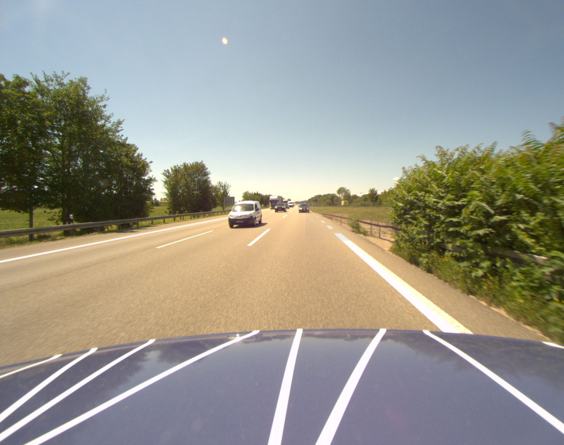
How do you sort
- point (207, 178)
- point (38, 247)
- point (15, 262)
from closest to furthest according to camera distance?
point (15, 262) → point (38, 247) → point (207, 178)

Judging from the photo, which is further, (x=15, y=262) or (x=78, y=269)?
(x=15, y=262)

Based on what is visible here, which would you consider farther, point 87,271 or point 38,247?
point 38,247

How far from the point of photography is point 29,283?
20.8 ft

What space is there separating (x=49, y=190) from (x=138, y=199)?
25.2ft

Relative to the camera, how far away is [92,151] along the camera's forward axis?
1995 cm

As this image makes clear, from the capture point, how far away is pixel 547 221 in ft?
9.74

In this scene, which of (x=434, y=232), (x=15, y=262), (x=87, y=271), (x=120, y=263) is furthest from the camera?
(x=15, y=262)

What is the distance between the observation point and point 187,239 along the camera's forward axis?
12.7 metres

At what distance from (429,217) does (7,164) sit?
23.1 m

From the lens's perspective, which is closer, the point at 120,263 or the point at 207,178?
the point at 120,263

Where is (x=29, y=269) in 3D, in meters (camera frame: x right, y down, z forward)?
(-7.14, 1.32, 7.70)

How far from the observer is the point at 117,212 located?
24.0 m

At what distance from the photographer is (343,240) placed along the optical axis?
10580 mm

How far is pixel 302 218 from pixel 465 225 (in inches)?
794

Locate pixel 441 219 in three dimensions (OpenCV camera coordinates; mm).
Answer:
(3477, -61, 5091)

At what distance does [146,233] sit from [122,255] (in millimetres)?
7549

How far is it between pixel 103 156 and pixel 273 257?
22.5 meters

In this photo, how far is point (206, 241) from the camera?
1178 centimetres

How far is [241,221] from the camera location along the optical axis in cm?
1639

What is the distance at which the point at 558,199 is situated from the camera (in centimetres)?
292

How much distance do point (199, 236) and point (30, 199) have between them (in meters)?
13.2

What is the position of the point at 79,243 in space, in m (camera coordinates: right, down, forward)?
(-10.11, 0.98, 13.28)
